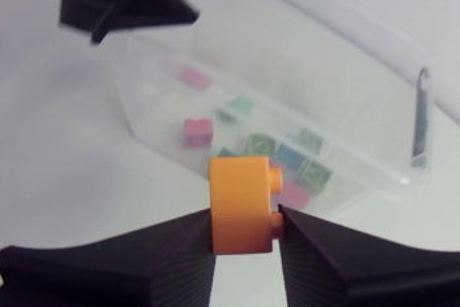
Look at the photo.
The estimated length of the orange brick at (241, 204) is 0.03 m.
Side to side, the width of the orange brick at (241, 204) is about 0.02 m.
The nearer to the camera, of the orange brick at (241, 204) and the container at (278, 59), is the orange brick.
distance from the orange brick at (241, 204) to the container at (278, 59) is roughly 0.28 m
